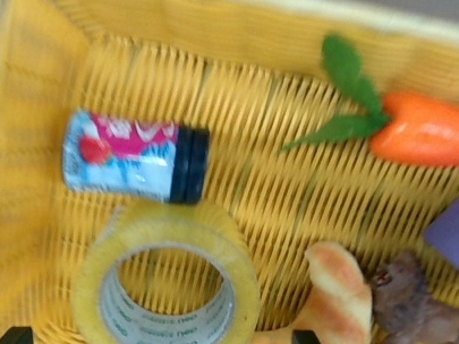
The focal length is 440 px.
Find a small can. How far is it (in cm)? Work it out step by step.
Pixel: (155, 161)
Edges: (64, 147), (205, 168)
Size in pixels = √((205 − 64)² + (168 − 147)²) = 143 px
Actual size ≈ 7.8 cm
Distance from the camera = focal length × actual size / size in pixels = 440 × 7.8 / 143 = 24.0 cm
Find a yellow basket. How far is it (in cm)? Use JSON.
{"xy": [98, 32], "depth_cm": 25.8}
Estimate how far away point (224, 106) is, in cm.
27.4
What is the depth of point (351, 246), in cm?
30.0
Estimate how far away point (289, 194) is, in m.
0.29
